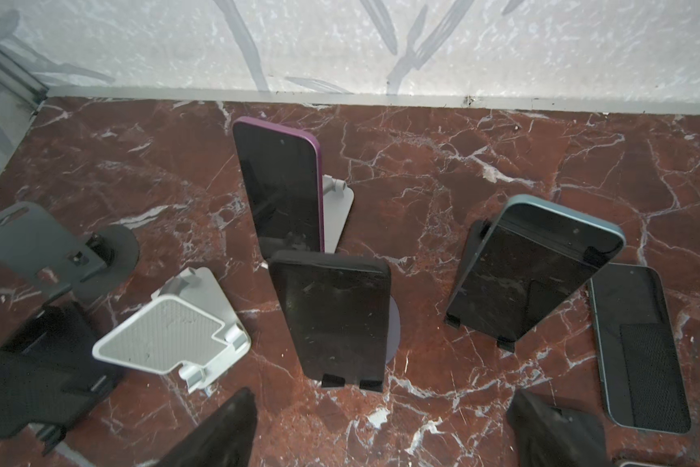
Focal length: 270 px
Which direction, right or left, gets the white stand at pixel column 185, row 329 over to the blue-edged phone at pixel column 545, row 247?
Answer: Right.
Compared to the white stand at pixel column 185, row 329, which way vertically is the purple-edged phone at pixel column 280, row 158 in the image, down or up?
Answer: Up.
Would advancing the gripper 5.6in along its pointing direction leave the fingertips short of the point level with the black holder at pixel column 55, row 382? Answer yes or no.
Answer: No.
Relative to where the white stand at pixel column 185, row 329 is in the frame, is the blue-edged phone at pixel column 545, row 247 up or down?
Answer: Up.
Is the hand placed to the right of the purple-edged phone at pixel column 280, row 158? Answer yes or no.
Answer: Yes.
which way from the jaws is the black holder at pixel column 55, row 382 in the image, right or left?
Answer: Left.
